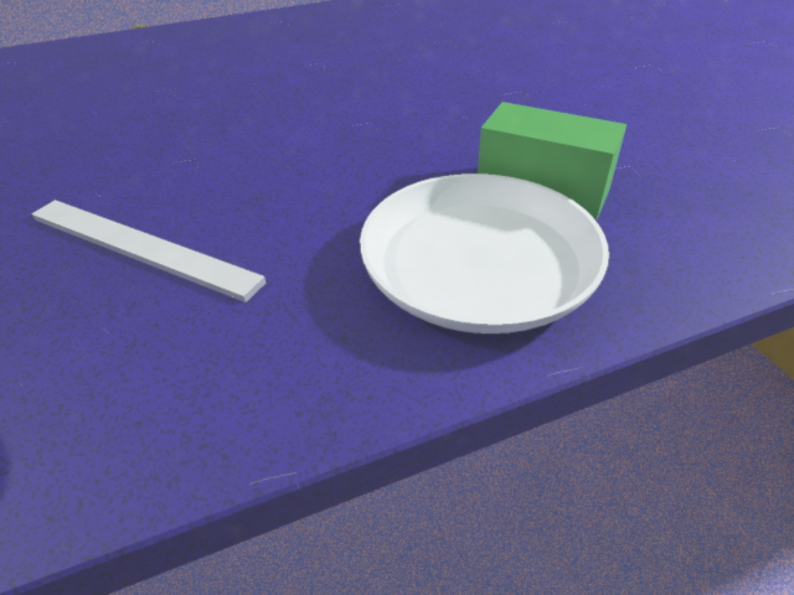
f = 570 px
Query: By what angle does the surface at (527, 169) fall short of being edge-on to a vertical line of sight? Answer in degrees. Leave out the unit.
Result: 0
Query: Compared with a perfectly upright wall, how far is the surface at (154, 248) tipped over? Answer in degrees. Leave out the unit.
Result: 90
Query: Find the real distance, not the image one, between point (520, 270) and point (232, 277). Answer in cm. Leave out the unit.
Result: 17.3
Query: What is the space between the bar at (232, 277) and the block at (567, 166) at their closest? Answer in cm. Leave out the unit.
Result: 16.7
